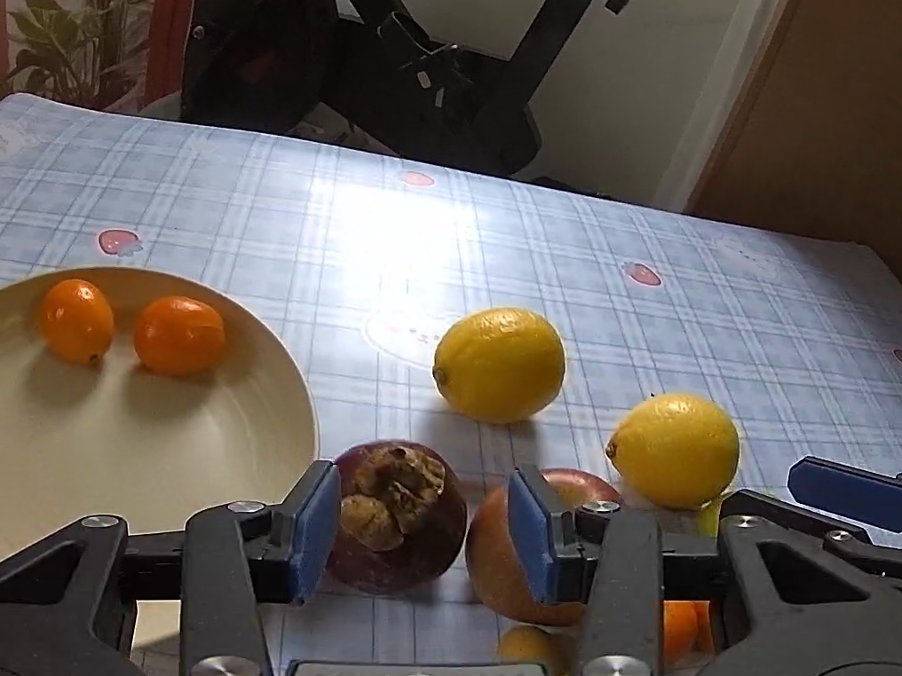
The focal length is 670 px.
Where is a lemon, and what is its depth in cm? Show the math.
Location: (501, 362)
Edge pixels: (433, 365), (565, 365)
Apparent size = 565 - 433 = 132 px
Real size ~ 6.1 cm
Depth = focal length * real size / apparent size = 670 * 6.1 / 132 = 31.0 cm
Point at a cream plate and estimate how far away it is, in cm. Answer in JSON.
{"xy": [2, 442], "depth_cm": 24.1}
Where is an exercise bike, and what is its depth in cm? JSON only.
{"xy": [273, 50], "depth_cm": 109.7}
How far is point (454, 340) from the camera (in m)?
0.30
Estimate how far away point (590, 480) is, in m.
0.24
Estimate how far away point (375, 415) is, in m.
0.31
